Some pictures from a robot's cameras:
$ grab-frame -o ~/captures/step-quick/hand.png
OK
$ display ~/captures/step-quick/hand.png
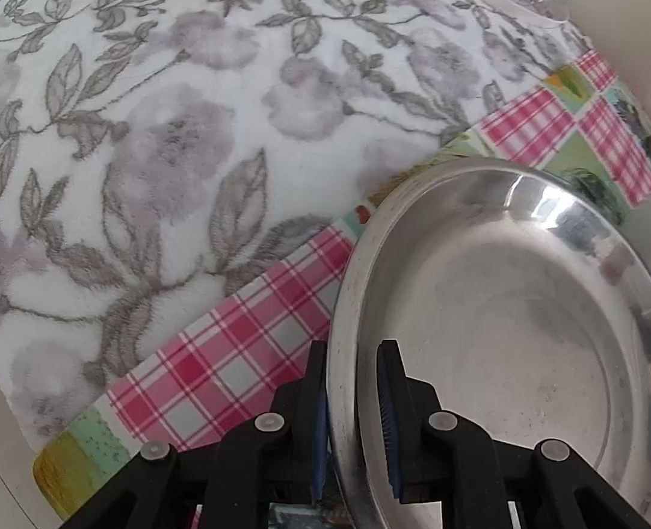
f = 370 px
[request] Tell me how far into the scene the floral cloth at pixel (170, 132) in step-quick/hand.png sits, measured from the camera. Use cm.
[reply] 15.9 cm.
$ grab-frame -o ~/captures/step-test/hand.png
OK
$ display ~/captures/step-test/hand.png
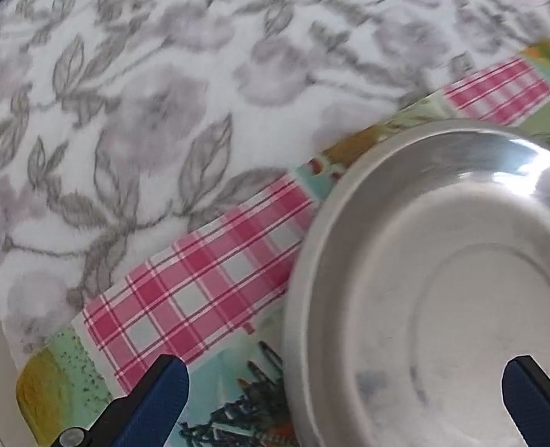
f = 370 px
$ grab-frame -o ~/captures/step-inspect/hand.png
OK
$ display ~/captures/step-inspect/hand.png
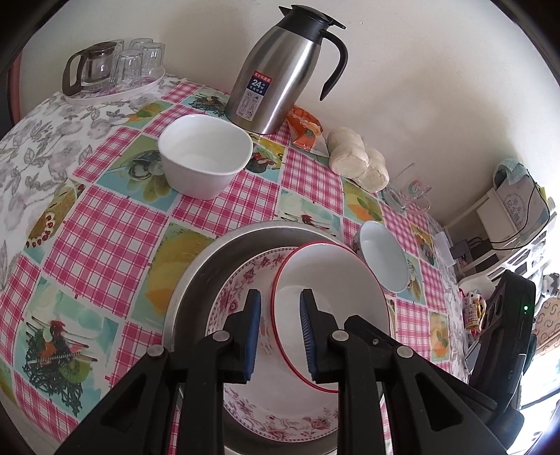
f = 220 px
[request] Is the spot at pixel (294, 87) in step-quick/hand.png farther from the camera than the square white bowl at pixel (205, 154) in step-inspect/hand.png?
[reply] No.
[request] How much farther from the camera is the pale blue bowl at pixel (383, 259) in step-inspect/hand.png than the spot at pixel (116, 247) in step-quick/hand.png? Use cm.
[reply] 17.3 cm.
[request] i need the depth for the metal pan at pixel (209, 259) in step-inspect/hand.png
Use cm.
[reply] 15.7 cm.
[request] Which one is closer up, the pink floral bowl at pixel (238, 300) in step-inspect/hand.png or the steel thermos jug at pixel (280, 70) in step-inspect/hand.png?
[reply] The pink floral bowl.
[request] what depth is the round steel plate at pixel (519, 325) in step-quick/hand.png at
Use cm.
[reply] 16.1 cm.
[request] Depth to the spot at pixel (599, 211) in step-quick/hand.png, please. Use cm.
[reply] 17.0 cm.
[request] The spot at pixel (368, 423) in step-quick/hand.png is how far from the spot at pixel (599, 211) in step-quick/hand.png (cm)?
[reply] 17.5 cm.
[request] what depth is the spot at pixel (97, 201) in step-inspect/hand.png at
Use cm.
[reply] 18.2 cm.
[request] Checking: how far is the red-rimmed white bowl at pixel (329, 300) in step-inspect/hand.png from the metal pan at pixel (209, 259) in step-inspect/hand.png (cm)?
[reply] 11.5 cm.
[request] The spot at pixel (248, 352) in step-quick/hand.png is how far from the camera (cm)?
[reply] 13.6 cm.
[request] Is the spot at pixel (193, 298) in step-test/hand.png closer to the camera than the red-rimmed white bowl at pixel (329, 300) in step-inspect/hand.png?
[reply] Yes.
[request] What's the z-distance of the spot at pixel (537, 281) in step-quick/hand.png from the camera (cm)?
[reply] 17.2 cm.
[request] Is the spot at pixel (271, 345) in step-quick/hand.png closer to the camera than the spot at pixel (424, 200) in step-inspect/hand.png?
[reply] Yes.
